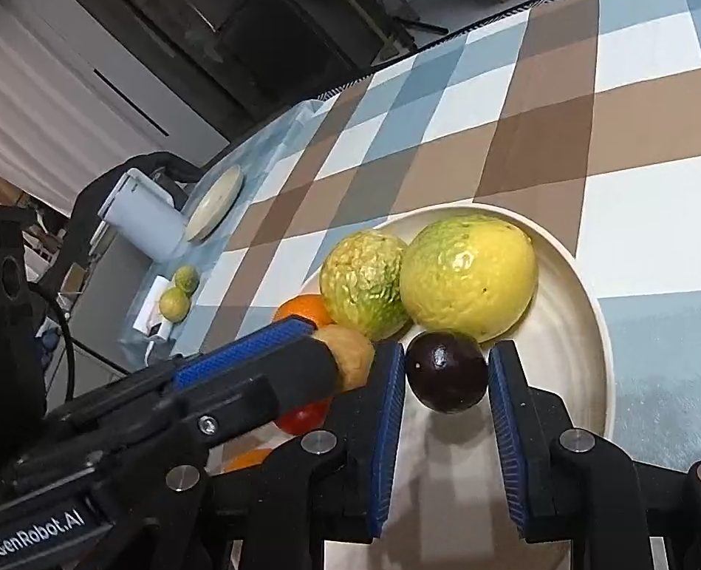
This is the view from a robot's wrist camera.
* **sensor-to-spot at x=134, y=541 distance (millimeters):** 62
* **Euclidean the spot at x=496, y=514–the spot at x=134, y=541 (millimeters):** 120
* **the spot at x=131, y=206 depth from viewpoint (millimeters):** 1098
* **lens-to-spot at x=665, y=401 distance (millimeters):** 116
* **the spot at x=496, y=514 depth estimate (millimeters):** 138
